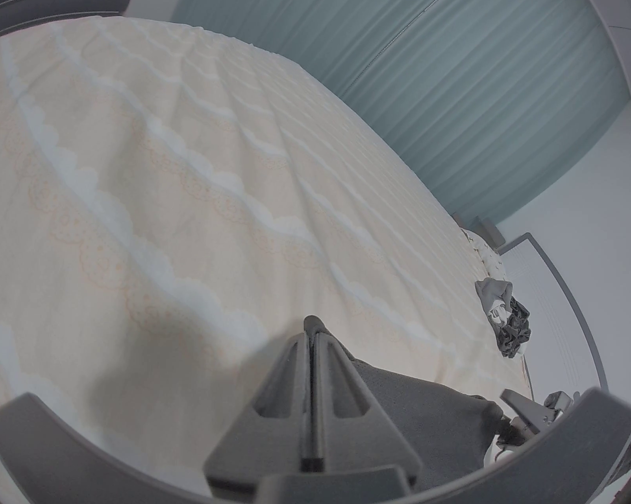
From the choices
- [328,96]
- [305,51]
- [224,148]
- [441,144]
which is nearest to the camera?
[224,148]

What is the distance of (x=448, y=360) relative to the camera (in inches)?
8.55

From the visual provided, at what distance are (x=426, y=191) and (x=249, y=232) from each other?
1116 mm

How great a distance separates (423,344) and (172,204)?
0.821 ft

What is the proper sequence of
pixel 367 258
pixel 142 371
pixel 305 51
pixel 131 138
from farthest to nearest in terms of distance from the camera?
pixel 305 51 → pixel 367 258 → pixel 131 138 → pixel 142 371

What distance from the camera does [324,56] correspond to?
98.3 cm

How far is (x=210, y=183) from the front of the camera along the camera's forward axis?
12.0 cm

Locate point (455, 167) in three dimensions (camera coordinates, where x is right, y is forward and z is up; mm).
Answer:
(1068, 1284, 621)

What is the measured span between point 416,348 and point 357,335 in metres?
0.09

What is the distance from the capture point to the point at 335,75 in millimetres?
1057

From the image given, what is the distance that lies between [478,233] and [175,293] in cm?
210.4

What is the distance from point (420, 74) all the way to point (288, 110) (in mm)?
1317

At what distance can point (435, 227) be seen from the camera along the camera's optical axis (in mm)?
587

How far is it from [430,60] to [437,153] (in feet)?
2.15

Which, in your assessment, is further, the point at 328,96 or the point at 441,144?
the point at 441,144

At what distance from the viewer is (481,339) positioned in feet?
1.19

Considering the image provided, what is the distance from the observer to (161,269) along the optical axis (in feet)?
0.26

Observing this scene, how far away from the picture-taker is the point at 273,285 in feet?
0.38

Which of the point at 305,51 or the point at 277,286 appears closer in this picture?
the point at 277,286

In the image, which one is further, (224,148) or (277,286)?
(224,148)

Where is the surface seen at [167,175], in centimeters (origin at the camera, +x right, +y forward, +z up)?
(-9.0, 10.0, 4.4)

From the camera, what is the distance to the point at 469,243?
1174 millimetres

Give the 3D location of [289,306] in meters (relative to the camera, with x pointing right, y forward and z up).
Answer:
(-0.015, 0.115, -0.031)
